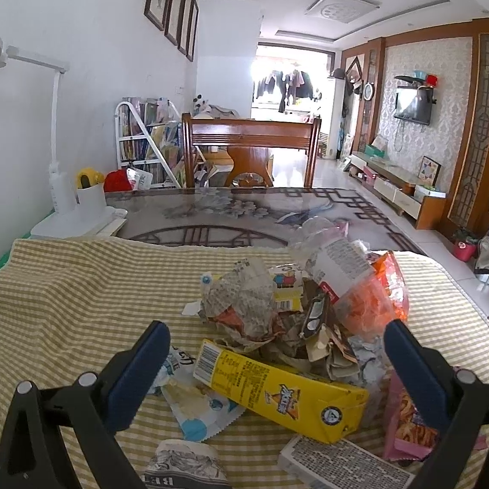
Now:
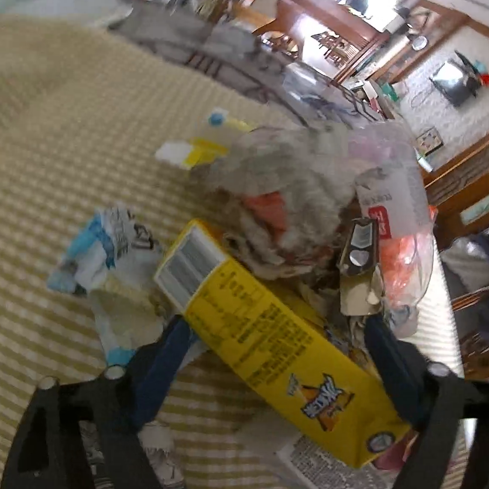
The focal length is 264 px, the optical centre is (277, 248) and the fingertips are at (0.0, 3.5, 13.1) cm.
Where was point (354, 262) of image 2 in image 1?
[310, 328]
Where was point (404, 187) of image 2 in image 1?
[329, 261]
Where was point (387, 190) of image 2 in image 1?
[320, 270]
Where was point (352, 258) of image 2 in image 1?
[309, 326]
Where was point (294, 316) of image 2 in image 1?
[261, 363]
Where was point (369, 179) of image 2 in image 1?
[309, 268]
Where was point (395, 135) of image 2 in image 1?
[313, 229]
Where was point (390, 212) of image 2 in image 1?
[329, 282]
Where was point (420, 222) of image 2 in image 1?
[353, 276]
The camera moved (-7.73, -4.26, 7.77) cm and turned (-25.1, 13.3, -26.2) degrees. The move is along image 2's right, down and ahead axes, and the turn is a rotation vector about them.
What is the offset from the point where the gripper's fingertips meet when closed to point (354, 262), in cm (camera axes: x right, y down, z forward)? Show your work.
In image 1: (310, 328)
Lens distortion: small
With the camera's turn undone = (310, 328) rotated by (25.1, -13.3, 26.2) degrees = (238, 206)
Parallax in x = 238 − 354 = -116 px
Pixels from centre = 238 − 277 = -39 px
Depth = (focal length × move right − pixels from centre × move ahead) ÷ parallax = (264 × (-7.73) − (-39) × 7.77) ÷ (-116) = (-2040.72 − (-303.03)) ÷ (-116) = -1737.69 ÷ (-116) = 15.0 cm
Right of the camera = (x − centre x) × depth ÷ focal length = (354 − 277) × 15.0 ÷ 264 = 4.4 cm
Down from the camera = (y − centre y) × depth ÷ focal length = (262 − 248) × 15.0 ÷ 264 = 0.8 cm
Offset = (right, down, depth) − fingertips = (4.4, 0.8, 15.0) − (0.0, 3.5, 13.1) = (4.4, -2.7, 1.9) cm
Between the fingers? no
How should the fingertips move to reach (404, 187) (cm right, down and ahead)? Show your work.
In image 1: (329, 261)
Lens distortion: too large to triangulate
Estimated depth ≈ 15.8 cm
Right of the camera ≈ 8.5 cm
Down from the camera ≈ -4.1 cm
Offset = (right, down, depth) − fingertips = (8.5, -4.1, 15.8) − (0.0, 3.5, 13.1) = (8.5, -7.6, 2.7) cm
Between the fingers? no
